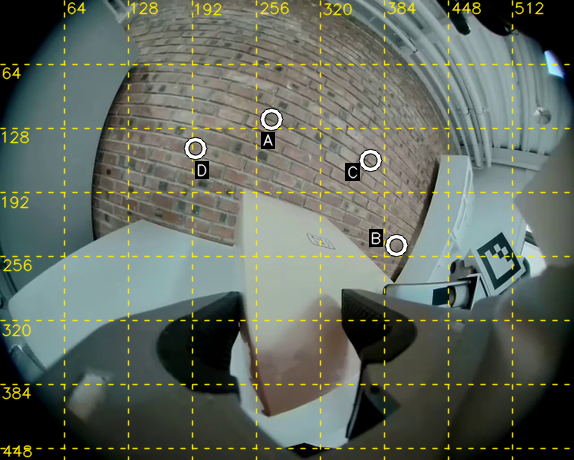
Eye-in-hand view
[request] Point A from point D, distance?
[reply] roughly 317 mm
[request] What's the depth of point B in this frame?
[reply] 902 mm from the camera.
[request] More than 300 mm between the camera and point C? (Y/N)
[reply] Y.
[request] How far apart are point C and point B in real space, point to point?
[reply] My estimate is 715 mm.
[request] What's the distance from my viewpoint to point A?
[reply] About 456 mm from the camera.
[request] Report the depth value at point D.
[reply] Close to 420 mm.
